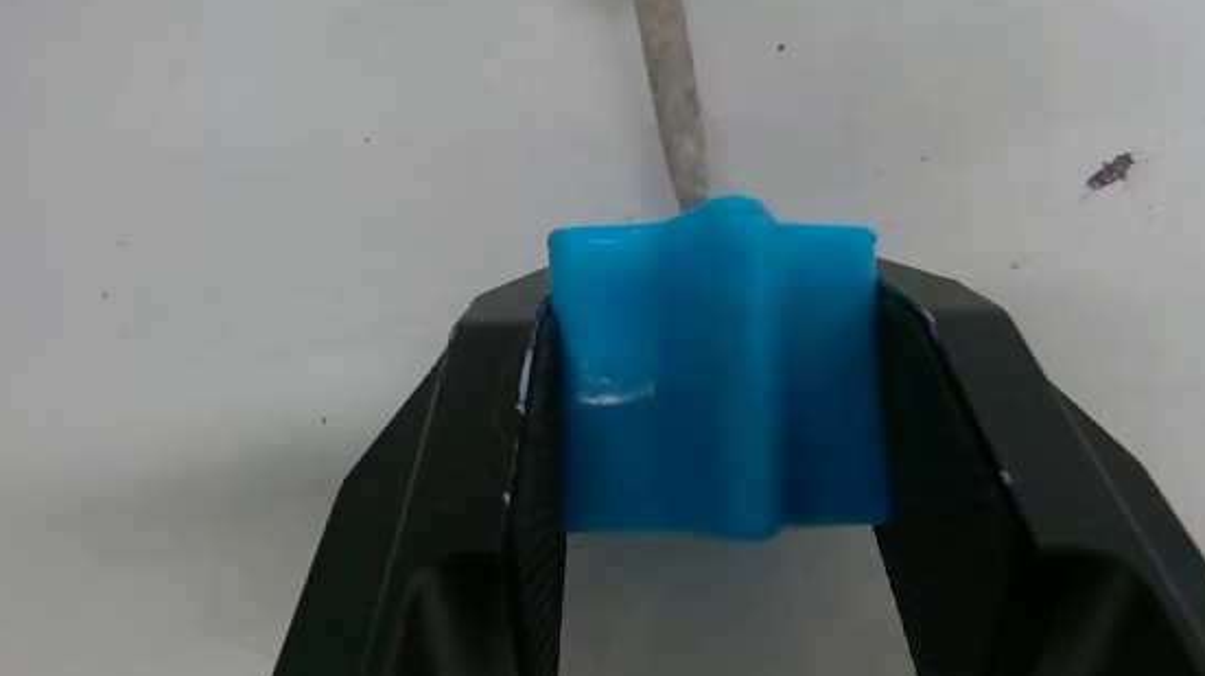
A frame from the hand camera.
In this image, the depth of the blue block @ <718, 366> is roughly 8cm.
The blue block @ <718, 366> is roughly 3cm across.
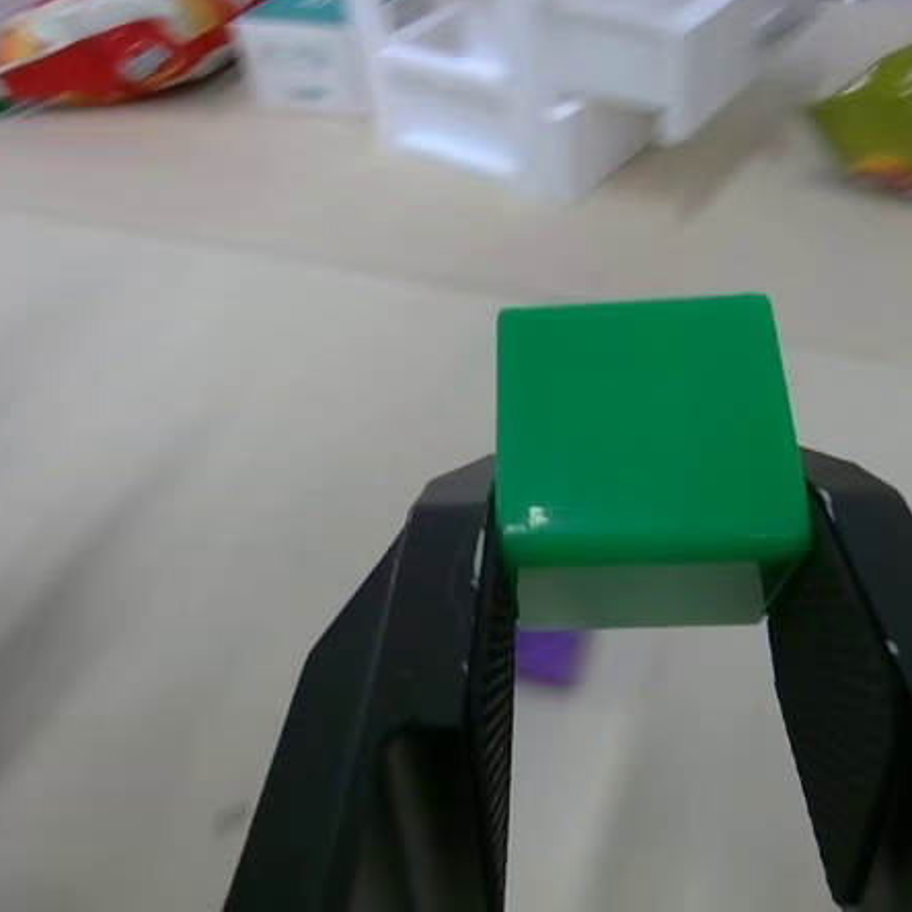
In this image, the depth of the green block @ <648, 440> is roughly 8cm.
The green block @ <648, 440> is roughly 3cm across.
